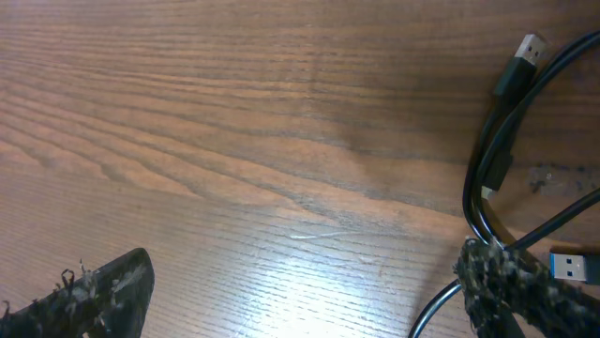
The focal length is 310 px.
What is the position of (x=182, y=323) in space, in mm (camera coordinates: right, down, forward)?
(-87, 118, 228)

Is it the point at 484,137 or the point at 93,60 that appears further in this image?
the point at 93,60

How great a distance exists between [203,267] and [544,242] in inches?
8.41

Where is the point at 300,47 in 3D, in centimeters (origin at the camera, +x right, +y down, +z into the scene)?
(0.2, -8.4, 21.1)

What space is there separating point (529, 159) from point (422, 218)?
0.213 feet

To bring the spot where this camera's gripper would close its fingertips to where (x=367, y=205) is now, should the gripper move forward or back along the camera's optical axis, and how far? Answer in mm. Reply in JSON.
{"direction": "forward", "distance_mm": 96}

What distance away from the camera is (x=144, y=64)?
254mm

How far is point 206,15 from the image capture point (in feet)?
0.781

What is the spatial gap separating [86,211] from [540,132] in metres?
0.338

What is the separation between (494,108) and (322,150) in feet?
0.335

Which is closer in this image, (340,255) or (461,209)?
(461,209)

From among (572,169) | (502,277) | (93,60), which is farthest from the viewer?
(93,60)

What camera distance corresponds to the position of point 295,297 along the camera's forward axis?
0.202 meters

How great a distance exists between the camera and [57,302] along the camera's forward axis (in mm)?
64

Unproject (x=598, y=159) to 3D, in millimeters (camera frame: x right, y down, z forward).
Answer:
(155, -4, 155)

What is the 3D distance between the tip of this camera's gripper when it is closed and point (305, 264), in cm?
11.0

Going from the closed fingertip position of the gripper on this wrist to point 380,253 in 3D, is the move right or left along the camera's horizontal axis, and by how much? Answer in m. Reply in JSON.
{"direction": "right", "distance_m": 0.051}

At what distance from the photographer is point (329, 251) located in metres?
0.196

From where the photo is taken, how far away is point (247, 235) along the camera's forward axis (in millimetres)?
215

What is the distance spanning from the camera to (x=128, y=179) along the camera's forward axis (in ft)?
0.827

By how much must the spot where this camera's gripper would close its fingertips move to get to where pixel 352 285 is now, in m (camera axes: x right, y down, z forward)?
(0.035, 0.039, 0.096)

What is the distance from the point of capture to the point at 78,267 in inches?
10.43

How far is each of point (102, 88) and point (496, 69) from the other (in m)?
0.303

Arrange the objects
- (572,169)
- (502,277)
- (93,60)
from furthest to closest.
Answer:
(93,60) → (572,169) → (502,277)

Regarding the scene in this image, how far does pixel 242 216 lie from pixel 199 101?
0.095 metres

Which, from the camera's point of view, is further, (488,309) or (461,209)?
(461,209)

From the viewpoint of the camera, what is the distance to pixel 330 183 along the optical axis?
19.9 cm
